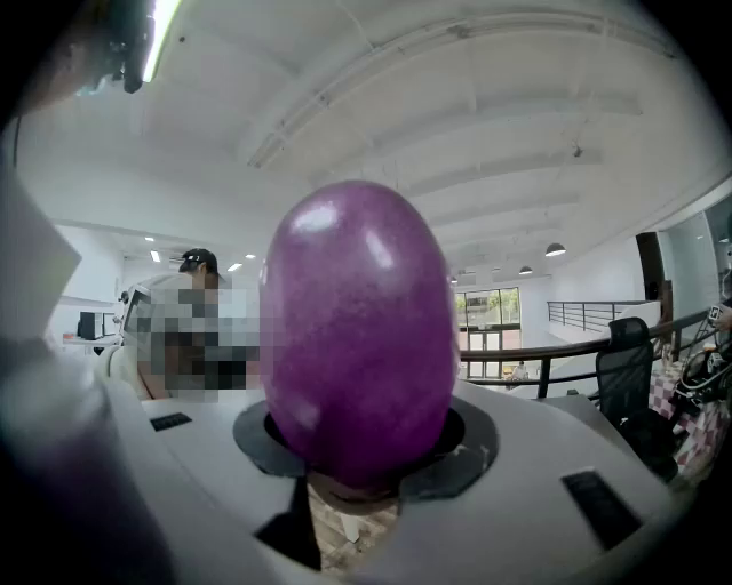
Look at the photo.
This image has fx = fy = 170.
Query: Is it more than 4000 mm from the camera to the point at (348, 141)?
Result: no
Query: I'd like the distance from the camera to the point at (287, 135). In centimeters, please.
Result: 181.7 cm
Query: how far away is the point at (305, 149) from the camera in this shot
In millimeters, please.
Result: 2369 mm
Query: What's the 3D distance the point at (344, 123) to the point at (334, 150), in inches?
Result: 21.7 in
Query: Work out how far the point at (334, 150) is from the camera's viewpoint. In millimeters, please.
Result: 2467 mm
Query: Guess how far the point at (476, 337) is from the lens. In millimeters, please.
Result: 6903 mm
